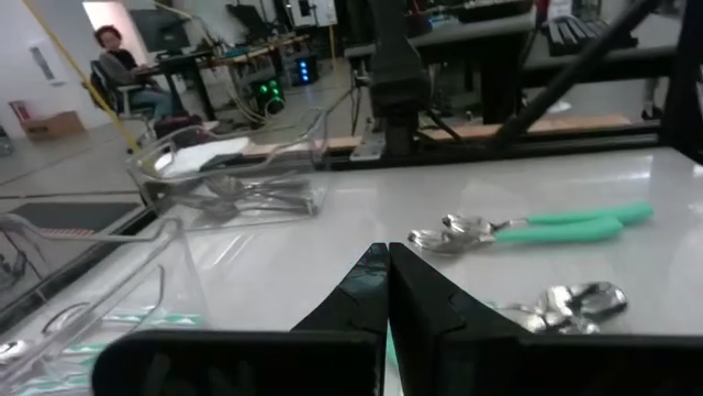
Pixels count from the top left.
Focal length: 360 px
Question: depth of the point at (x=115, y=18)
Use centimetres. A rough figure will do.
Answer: 397 cm

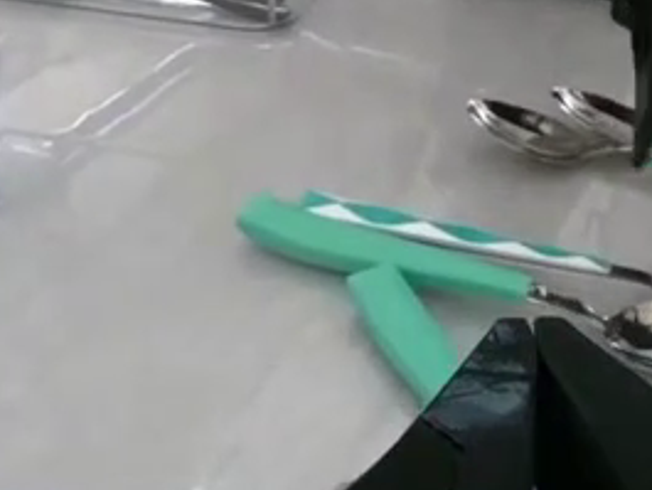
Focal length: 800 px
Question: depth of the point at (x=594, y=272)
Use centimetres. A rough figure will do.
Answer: 28 cm

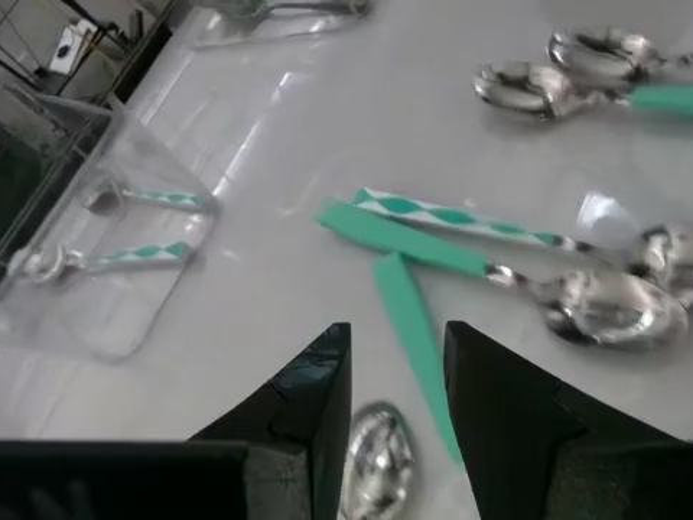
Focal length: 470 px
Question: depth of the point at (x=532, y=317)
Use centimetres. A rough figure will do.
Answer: 22 cm

